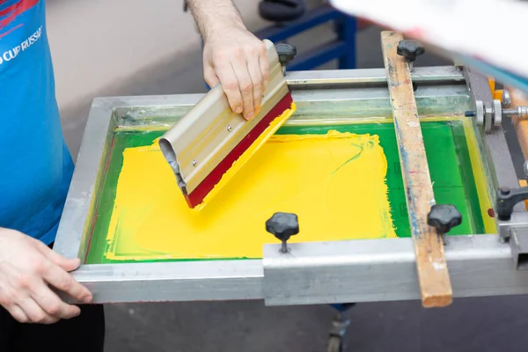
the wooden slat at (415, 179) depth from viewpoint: 1.4m
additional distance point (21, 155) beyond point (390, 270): 0.2m
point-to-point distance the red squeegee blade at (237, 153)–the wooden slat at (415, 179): 0.3m
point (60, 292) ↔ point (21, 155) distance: 0.3m
